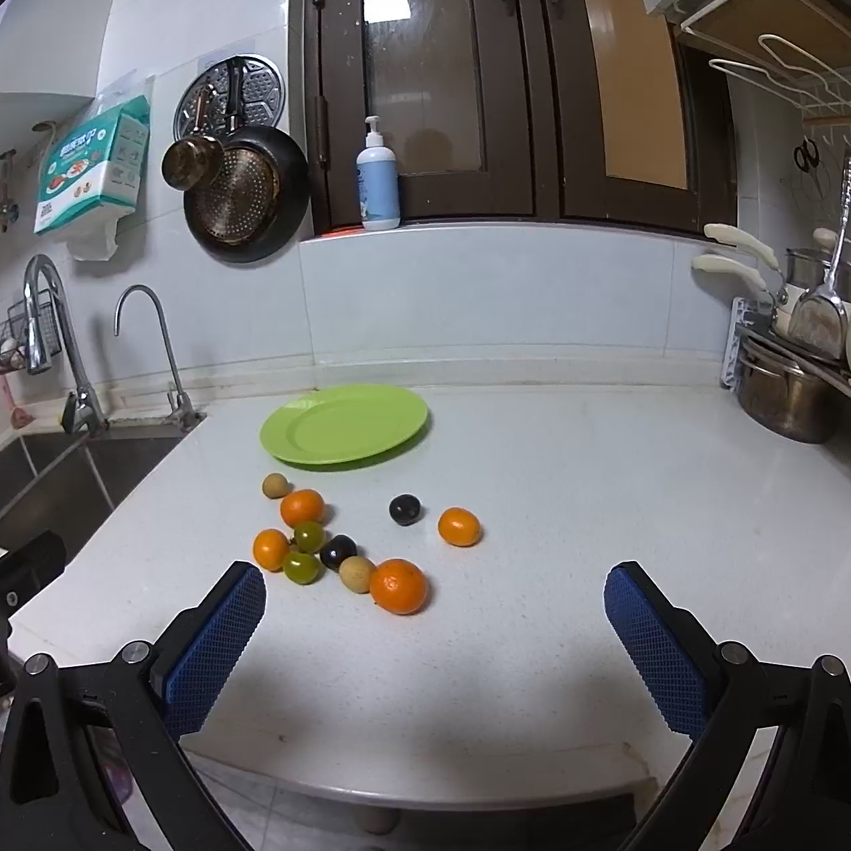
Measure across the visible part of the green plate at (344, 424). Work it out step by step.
Actual span ≈ 21.8 cm
Edges: (260, 442), (427, 407)
Apparent span = sqrt((427 - 260)^2 + (442 - 407)^2) = 171 px
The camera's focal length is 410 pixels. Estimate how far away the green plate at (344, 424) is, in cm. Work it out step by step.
Distance = focal length * actual span / apparent span = 410 * 21.8 / 171 = 52.3 cm
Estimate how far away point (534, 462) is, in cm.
44.6
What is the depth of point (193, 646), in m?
0.07
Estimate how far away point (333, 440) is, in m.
0.50
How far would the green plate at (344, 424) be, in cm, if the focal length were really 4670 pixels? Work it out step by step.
Distance = focal length * actual span / apparent span = 4670 * 21.8 / 171 = 595.4 cm
